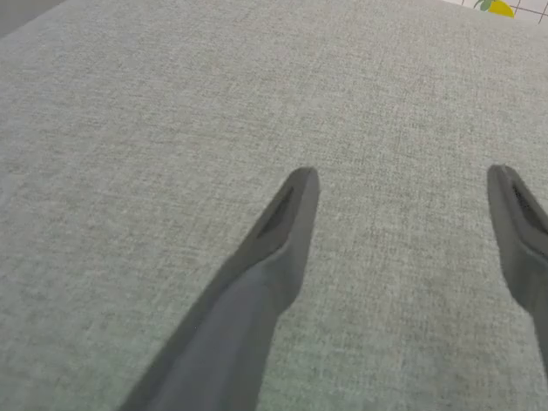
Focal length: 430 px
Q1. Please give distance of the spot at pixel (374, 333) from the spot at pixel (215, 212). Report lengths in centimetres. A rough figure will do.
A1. Estimated: 7 cm.

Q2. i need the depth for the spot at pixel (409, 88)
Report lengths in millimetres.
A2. Looks like 202 mm.

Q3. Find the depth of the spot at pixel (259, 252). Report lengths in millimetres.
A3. 93 mm, roughly.

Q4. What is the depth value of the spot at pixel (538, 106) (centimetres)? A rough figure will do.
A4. The depth is 19 cm.

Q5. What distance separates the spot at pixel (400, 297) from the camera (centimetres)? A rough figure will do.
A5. I'd say 13 cm.

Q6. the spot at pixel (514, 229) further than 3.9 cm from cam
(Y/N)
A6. Y

